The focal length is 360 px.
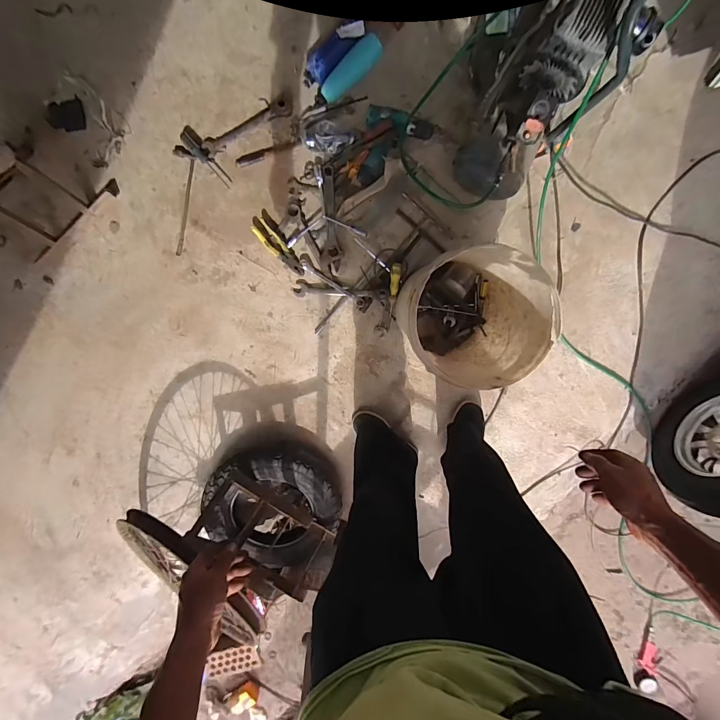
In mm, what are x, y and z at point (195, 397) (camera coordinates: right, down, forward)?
(-516, 119, 1118)

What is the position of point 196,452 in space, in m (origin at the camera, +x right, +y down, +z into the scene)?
(-0.522, 0.295, 1.142)

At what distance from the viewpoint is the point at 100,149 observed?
3.523 ft

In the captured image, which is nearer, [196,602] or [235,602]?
[196,602]

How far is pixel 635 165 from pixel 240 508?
1593 millimetres

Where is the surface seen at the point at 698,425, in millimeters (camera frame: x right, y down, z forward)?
(1058, 205, 1114)

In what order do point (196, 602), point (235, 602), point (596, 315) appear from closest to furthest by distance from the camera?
1. point (196, 602)
2. point (235, 602)
3. point (596, 315)

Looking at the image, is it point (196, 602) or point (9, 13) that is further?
point (9, 13)

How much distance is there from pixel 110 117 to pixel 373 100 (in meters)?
0.78

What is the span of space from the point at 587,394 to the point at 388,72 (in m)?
1.14

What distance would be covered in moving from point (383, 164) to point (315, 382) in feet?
2.13

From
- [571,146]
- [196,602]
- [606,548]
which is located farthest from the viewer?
[606,548]

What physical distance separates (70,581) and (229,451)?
0.74 m

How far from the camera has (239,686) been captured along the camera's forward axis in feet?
4.78

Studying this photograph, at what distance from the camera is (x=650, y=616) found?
132.8 centimetres

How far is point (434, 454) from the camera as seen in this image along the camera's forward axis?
3.903 ft

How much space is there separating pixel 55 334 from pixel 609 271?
1.72 metres

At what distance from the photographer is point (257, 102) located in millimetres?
1062

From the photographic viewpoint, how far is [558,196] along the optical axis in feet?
3.40

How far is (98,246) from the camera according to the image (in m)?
1.09

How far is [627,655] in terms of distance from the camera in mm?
1370

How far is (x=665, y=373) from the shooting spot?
118.1 centimetres

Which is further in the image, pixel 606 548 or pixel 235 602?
pixel 606 548
